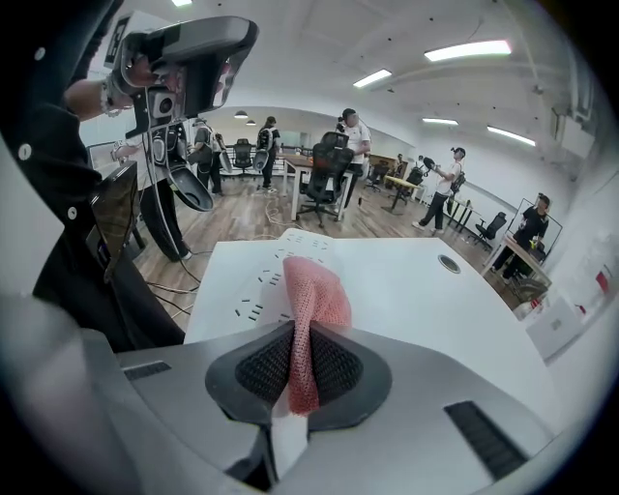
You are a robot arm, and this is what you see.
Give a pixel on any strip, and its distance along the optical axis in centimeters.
[259, 279], 16cm
